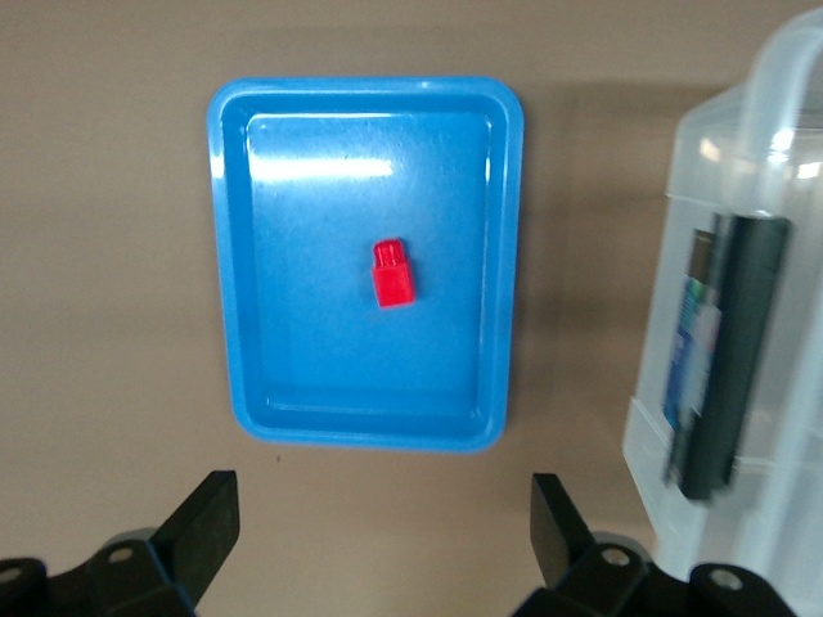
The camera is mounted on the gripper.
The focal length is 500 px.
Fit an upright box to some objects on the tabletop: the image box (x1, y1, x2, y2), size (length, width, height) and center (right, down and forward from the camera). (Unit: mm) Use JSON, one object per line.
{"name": "blue plastic tray", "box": [208, 77, 523, 452], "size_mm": [328, 261, 30], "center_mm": [-41, -29, 454]}

